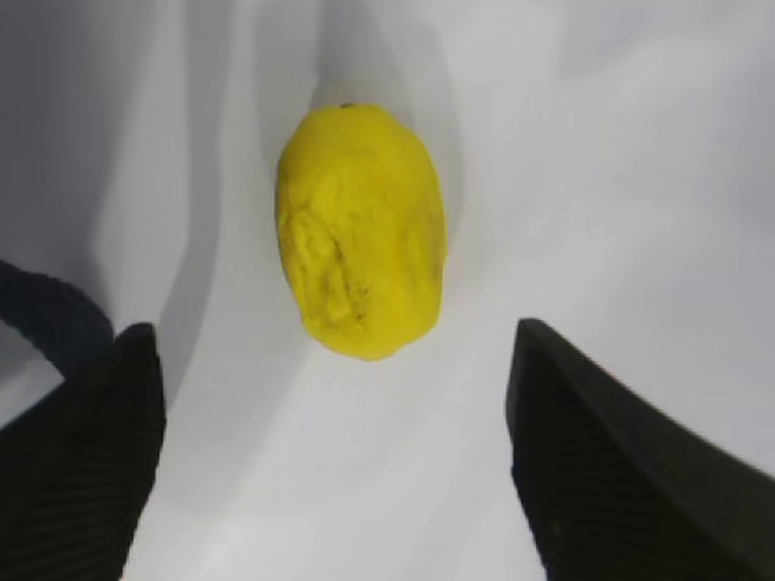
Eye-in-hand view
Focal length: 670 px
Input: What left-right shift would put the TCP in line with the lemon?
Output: right by 1 cm
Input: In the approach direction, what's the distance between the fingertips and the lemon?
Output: around 6 cm
